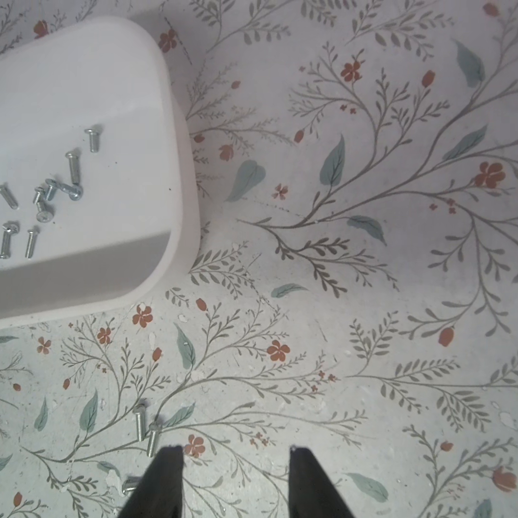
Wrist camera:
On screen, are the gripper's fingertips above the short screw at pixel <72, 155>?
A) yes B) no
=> B)
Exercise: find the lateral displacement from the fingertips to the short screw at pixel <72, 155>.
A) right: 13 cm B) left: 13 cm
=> B)
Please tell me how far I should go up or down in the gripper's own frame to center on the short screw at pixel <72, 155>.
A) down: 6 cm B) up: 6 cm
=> B)
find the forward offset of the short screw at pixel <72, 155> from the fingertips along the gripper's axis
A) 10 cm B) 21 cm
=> B)
